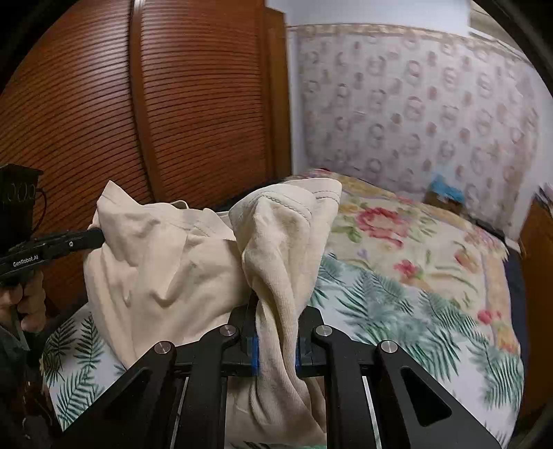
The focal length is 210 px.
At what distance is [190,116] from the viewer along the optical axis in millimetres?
734

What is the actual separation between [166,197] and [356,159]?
1.503 metres

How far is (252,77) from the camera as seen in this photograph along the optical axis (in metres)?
0.874

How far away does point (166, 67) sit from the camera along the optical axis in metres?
0.549

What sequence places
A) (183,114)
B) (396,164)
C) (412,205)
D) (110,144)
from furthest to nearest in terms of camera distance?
(396,164)
(412,205)
(183,114)
(110,144)

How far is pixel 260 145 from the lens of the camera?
3.630ft

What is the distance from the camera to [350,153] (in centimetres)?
165.4

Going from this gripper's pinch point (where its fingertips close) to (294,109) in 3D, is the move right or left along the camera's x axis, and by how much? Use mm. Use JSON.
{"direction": "right", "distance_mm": 179}

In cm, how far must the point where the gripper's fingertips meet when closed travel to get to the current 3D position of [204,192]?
89.5

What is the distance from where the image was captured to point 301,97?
165.1 centimetres

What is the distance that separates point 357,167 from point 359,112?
1.562ft

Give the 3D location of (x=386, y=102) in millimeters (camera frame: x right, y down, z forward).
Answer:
(840, -1009, 1233)

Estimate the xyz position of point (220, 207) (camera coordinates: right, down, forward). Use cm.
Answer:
(-25.7, -13.2, 97.1)

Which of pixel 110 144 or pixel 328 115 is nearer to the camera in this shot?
pixel 110 144

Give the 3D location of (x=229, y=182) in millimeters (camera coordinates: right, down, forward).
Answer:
(-232, -261, 1030)

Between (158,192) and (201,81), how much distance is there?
50.8cm

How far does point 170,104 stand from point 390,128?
1.494 metres

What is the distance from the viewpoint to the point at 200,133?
0.806 m

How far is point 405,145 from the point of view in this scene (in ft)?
4.301

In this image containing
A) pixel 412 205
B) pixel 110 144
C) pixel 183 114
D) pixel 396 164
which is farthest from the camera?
pixel 396 164

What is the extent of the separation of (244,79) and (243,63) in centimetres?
9.1

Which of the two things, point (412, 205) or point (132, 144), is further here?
point (412, 205)

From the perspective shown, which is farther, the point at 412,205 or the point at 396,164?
the point at 396,164

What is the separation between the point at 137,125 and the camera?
0.579 meters

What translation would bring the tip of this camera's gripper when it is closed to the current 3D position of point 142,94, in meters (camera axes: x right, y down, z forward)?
(-0.485, -0.546, 0.407)

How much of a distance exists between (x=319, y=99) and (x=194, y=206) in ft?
4.739
